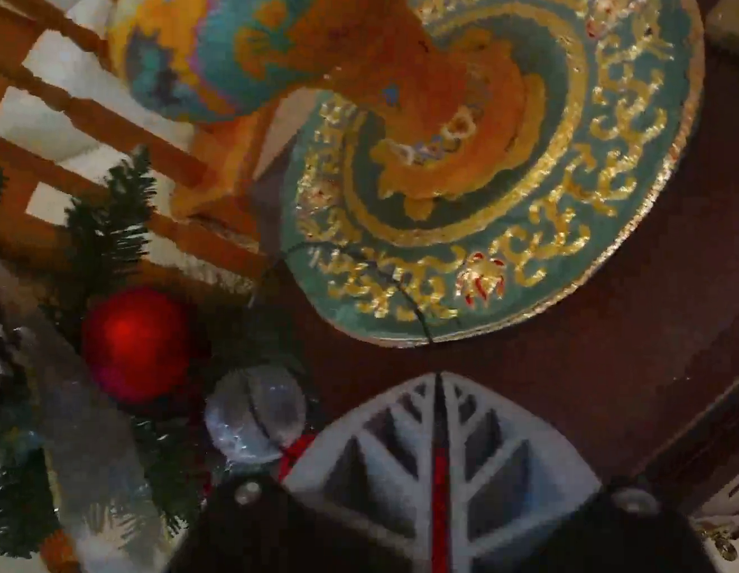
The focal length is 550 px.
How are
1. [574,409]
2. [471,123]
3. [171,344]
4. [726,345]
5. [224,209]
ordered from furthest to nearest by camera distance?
1. [224,209]
2. [171,344]
3. [471,123]
4. [574,409]
5. [726,345]

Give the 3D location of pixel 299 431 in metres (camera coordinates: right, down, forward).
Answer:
(-0.057, 0.116, 0.448)

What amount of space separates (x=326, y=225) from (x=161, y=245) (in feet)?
1.643

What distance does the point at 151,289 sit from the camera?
1.127ft

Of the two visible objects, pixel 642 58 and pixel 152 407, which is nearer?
pixel 642 58

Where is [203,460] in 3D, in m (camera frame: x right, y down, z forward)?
(-0.117, 0.122, 0.393)

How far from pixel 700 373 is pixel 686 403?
1.1cm

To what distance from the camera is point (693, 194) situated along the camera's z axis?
18.4cm

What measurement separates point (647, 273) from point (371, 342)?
13.1 cm

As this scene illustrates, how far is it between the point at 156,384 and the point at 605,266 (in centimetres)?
26.3

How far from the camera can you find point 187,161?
79.3 centimetres

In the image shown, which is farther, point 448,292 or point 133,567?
point 133,567

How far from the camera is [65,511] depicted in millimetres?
312

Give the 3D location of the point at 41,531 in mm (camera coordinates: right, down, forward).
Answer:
(-209, 156, 340)

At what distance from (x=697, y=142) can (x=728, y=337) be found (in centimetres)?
7.7

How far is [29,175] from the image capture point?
65.3cm

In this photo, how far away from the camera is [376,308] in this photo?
267 millimetres

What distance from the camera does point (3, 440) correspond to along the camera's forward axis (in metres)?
0.271

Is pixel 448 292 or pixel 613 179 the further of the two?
pixel 448 292

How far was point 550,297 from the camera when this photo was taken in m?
0.208

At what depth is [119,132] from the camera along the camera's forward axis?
2.382 feet

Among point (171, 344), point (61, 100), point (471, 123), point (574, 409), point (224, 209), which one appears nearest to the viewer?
point (574, 409)

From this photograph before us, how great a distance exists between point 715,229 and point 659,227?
0.81 inches
